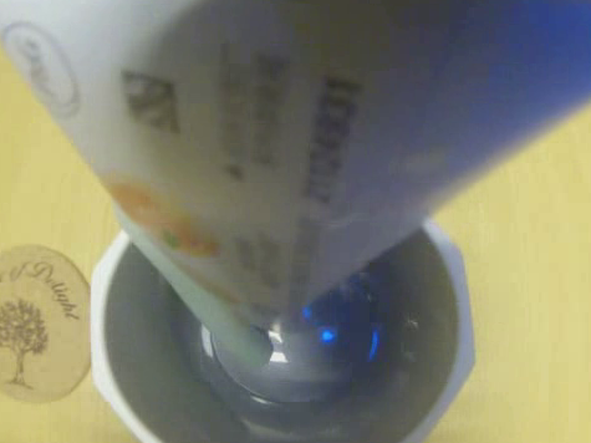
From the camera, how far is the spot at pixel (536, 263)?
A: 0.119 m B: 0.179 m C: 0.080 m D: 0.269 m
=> B: 0.179 m
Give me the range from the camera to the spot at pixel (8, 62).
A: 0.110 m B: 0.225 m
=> B: 0.225 m
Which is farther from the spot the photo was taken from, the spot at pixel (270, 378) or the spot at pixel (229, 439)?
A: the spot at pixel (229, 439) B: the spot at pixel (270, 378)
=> B: the spot at pixel (270, 378)
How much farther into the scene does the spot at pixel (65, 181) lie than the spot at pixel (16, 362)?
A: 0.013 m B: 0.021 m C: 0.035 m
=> C: 0.035 m
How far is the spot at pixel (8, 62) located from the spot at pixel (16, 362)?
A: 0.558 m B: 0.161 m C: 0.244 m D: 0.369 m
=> C: 0.244 m
